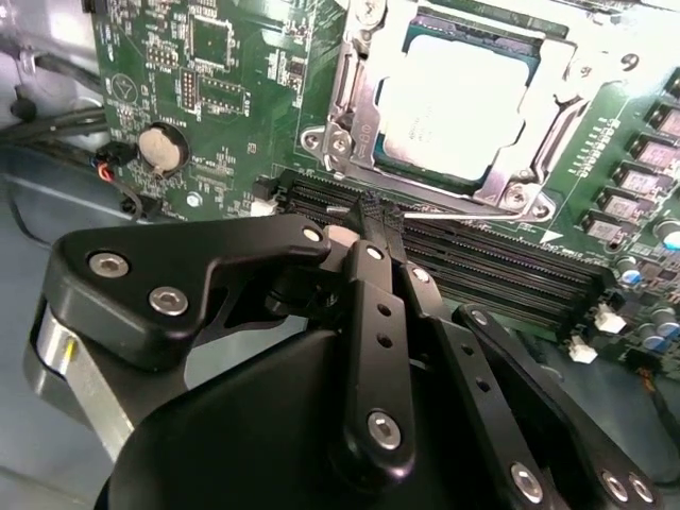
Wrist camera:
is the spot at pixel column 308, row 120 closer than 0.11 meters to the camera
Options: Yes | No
No
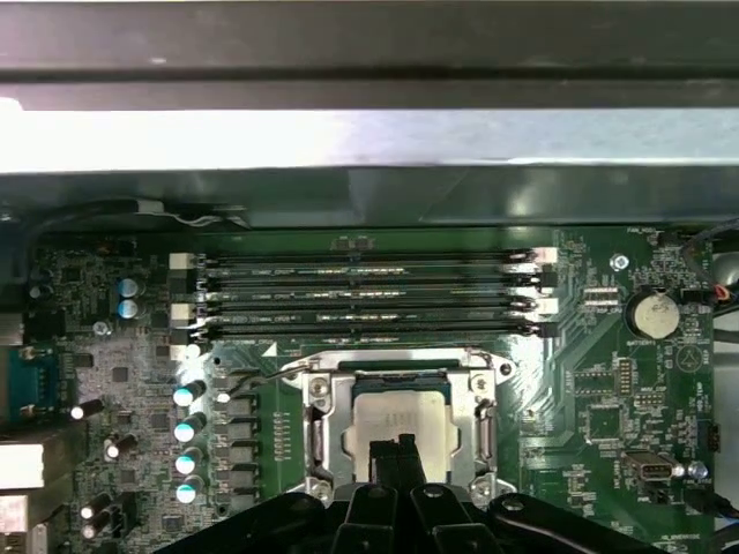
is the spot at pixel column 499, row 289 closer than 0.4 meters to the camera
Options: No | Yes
Yes
